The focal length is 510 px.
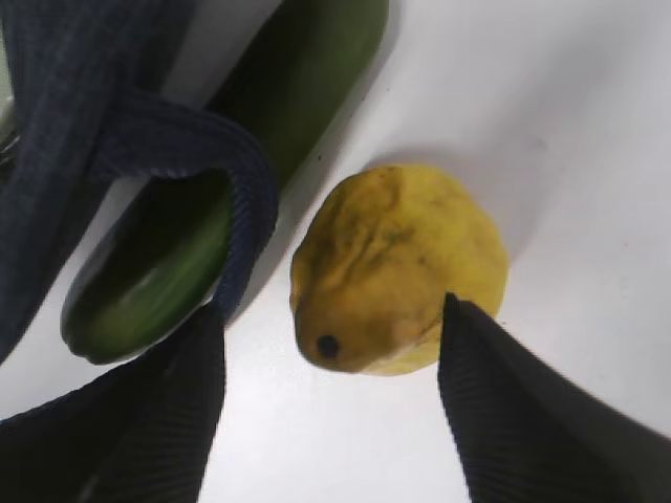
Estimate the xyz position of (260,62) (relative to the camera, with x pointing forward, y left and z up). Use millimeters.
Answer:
(172, 26, 57)

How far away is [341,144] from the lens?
20.9 centimetres

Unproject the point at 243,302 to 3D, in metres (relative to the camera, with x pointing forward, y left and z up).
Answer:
(0.217, 0.040, -0.030)

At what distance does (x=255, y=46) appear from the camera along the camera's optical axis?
17.6cm

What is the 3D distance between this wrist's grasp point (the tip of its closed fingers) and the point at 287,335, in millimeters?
97

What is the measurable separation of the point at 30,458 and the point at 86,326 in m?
0.122

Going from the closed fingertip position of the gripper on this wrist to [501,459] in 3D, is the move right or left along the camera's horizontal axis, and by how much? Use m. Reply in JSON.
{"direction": "right", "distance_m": 0.028}

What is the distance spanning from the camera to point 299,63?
17.0cm

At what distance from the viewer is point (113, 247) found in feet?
0.581

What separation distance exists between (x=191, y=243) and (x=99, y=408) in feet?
0.321

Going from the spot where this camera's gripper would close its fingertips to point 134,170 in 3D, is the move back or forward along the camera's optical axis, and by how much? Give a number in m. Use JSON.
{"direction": "back", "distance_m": 0.024}

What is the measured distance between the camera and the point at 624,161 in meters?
0.196

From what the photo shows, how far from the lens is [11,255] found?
9.4 centimetres

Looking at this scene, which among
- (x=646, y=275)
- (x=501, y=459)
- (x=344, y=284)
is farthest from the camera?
(x=646, y=275)

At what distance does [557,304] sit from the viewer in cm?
20.0

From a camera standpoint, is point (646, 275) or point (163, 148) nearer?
point (163, 148)

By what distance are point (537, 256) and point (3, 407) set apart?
239mm

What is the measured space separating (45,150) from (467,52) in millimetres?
163

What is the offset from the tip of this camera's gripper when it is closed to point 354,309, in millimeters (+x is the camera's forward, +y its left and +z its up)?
(24, -6, 4)

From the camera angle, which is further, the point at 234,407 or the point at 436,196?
the point at 234,407

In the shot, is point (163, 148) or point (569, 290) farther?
point (569, 290)

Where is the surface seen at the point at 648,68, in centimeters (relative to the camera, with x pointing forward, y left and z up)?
(19.4, -11.6, 6.1)

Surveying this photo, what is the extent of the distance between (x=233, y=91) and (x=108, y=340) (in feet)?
0.311

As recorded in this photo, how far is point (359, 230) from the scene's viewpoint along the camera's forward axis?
16.1 centimetres

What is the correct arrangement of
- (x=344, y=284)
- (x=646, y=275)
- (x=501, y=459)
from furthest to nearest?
(x=646, y=275), (x=344, y=284), (x=501, y=459)

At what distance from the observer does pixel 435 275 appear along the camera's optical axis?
156 mm
